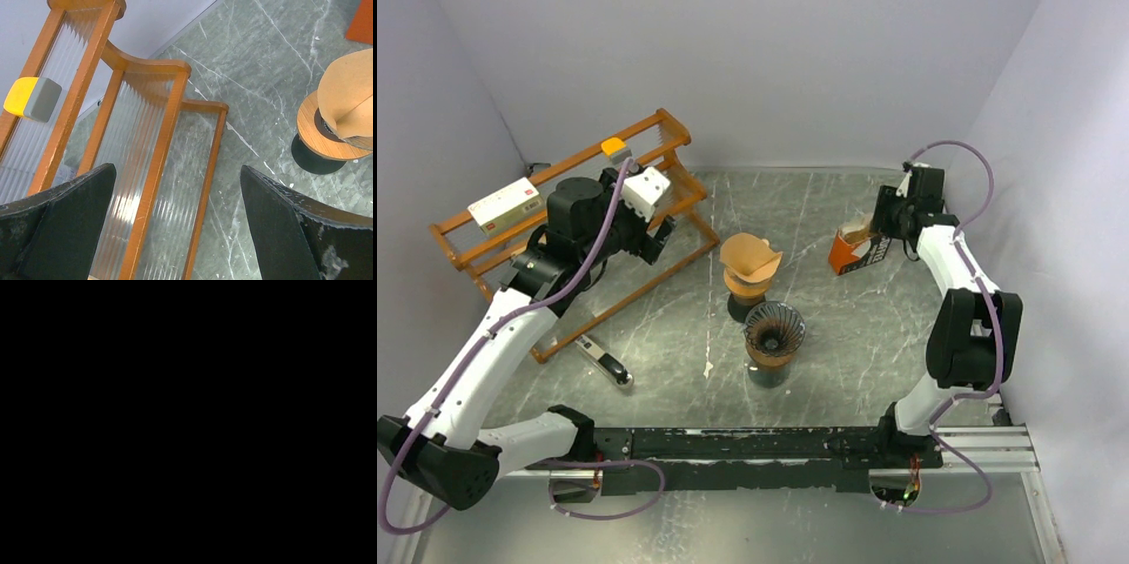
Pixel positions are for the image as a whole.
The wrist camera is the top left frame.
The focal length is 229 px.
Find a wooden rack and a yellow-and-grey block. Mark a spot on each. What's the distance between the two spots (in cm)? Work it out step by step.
Wooden rack: pixel (158, 134), depth ≈ 34.7 cm
Yellow-and-grey block: pixel (32, 99), depth ≈ 22.1 cm
Gap in the image plane ≈ 11.2 cm
Depth gap = 34.7 - 22.1 = 12.6 cm
Distance = √(gap in the image plane² + depth gap²) = √(11.2² + 12.6²) = 16.9 cm
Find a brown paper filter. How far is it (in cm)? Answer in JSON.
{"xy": [349, 94], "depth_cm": 24.3}
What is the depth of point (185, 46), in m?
0.58
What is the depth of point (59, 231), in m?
0.09
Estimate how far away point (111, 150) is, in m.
0.37
